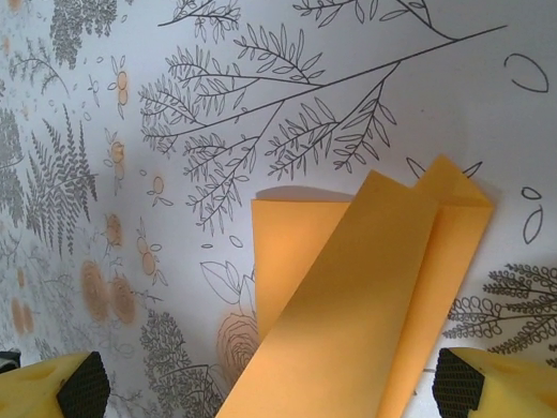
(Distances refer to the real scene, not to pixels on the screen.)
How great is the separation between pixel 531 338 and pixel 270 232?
0.079 m

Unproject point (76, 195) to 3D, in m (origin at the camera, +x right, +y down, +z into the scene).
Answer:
(-0.130, -0.009, 0.264)

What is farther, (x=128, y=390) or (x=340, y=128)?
(x=128, y=390)

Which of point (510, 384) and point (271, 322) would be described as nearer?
point (510, 384)

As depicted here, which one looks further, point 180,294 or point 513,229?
point 180,294

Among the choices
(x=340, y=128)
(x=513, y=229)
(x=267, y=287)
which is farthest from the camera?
(x=267, y=287)

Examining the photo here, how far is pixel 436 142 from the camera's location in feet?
0.334

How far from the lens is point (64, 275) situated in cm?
29.8

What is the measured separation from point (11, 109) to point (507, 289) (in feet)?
1.276

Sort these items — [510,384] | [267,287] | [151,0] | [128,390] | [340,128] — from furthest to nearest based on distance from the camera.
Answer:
[128,390] > [151,0] > [267,287] > [340,128] > [510,384]

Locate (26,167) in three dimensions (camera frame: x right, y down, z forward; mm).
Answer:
(-207, -34, 335)

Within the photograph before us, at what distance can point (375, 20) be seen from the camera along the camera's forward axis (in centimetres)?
10.9

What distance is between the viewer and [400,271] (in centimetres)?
9.4

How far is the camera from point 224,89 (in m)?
0.153

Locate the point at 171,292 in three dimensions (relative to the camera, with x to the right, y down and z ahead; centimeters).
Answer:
(-5.0, 3.9, 19.5)

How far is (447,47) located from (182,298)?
14.6 cm

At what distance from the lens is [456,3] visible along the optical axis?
9.5 centimetres

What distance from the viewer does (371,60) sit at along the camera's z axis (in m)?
0.111

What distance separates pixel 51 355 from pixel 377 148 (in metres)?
0.347

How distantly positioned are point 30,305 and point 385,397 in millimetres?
367

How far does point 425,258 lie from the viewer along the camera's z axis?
3.84 inches

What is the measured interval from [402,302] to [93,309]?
0.230 meters

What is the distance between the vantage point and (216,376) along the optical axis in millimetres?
178
